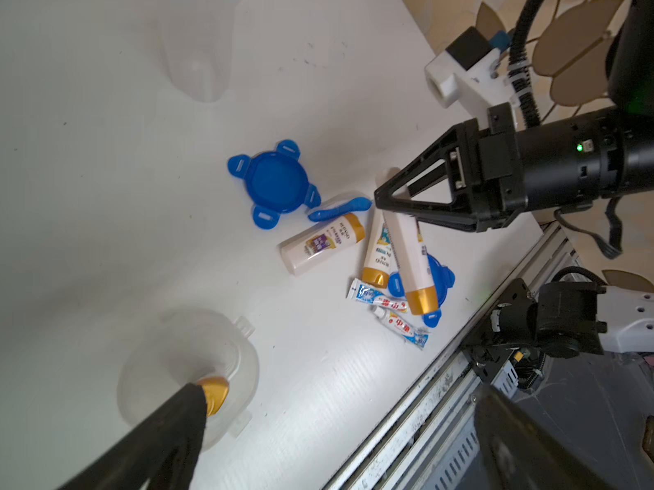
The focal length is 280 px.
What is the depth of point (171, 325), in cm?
29.3
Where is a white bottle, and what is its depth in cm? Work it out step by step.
Pixel: (406, 253)
Endpoints: (397, 213), (427, 313)
Size in the image = √((427 − 397)² + (313 − 213)²) = 104 px
Actual size ≈ 9.1 cm
Depth = focal length × actual size ÷ size in the image = 280 × 9.1 ÷ 104 = 24.5 cm
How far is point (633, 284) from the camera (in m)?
0.56
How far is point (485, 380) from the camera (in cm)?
41.7
